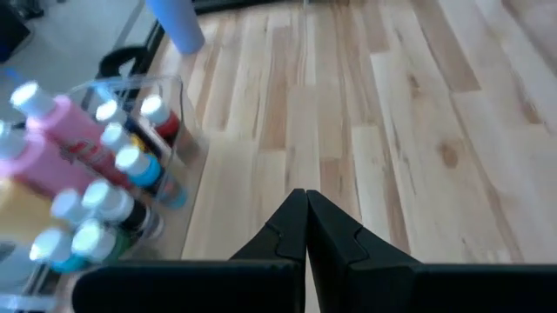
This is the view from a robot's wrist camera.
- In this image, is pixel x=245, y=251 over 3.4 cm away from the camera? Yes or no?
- yes
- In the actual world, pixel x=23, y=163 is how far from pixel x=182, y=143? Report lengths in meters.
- Approximately 0.152 m.
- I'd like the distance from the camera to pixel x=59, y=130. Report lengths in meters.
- 0.286 m.
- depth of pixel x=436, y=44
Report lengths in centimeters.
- Depth: 43.7 cm.
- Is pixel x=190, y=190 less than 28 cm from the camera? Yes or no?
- no
